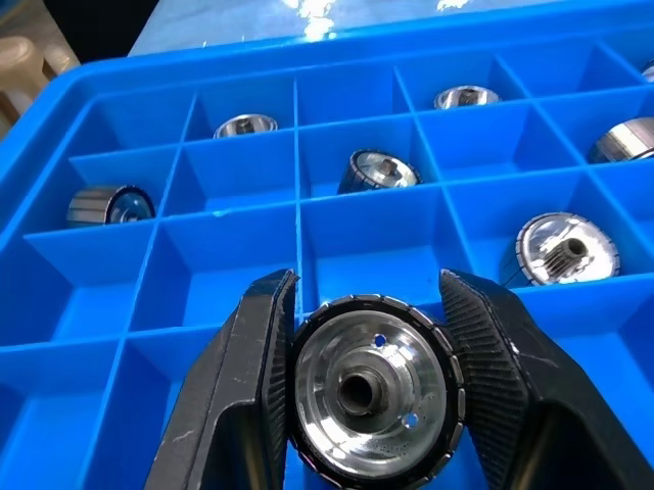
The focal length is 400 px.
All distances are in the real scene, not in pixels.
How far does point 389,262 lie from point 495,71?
0.358 feet

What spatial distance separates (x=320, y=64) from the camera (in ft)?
0.62

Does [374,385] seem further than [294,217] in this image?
No

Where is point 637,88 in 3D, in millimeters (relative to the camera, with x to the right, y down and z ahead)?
(133, -66, 168)

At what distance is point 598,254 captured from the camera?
0.14m

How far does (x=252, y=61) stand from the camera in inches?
7.31

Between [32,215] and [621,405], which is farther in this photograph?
[32,215]

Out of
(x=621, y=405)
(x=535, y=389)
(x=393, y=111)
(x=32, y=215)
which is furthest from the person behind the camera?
(x=393, y=111)

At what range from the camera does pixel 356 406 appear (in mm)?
78

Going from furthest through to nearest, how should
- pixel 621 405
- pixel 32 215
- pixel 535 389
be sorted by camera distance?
pixel 32 215 → pixel 621 405 → pixel 535 389

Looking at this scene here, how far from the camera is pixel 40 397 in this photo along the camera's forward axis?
0.465 ft

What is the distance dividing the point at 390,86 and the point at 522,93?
60 mm

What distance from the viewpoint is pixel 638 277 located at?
0.386ft

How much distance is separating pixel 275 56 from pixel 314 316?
0.468 ft

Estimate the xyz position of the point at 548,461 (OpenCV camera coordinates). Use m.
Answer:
(0.034, 0.033, 0.060)

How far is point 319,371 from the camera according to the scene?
84 mm

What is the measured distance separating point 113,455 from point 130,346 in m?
0.03

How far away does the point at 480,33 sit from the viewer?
0.18 metres

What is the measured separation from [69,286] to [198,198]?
6.5cm

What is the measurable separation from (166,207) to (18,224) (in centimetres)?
5.2

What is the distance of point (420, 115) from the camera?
17.3 cm

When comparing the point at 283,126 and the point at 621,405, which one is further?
the point at 283,126

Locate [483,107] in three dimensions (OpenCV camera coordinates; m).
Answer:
(0.070, -0.059, 0.172)
